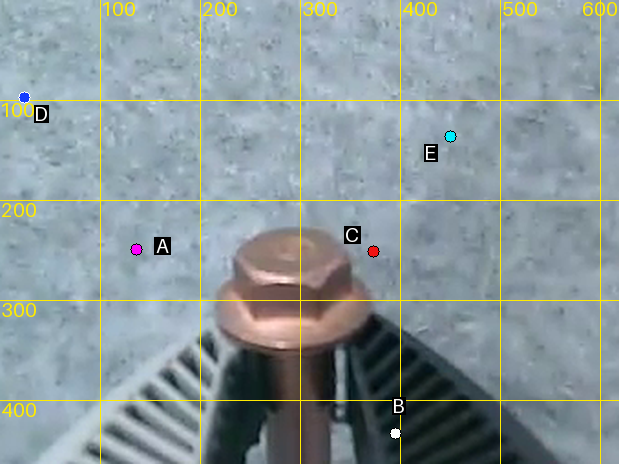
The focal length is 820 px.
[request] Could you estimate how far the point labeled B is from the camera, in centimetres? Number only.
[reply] 10.1
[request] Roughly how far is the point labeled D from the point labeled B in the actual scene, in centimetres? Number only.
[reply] 10.6
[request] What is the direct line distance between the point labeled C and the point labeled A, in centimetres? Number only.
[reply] 4.6
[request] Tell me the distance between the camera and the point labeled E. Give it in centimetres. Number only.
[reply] 17.7
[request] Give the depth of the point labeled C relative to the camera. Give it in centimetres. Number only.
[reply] 16.5
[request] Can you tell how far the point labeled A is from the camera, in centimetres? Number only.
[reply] 16.0
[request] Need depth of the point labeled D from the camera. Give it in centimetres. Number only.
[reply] 16.6
